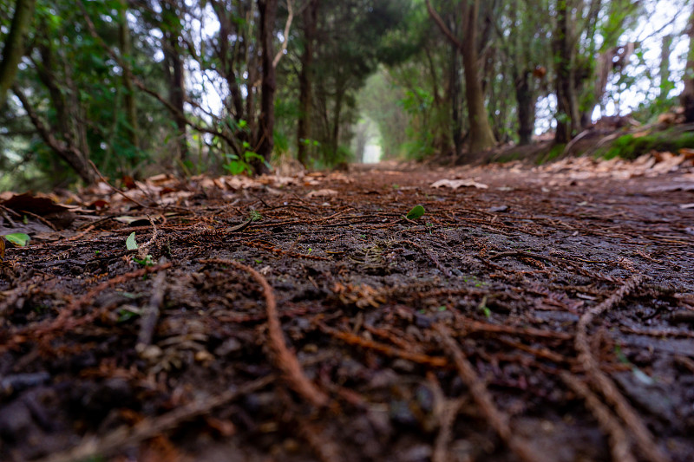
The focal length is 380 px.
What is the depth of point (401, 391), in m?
0.249
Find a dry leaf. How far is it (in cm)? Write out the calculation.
Pixel: (458, 184)
Edge pixels: (431, 184), (488, 186)
Size in pixels = √((488 - 431)² + (186 - 184)²) = 57 px
Actual size ≈ 12.0 cm
Depth = focal length × actual size / size in pixels = 380 × 12.0 / 57 = 80.0 cm
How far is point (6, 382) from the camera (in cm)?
24.6
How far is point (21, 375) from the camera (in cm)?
25.0
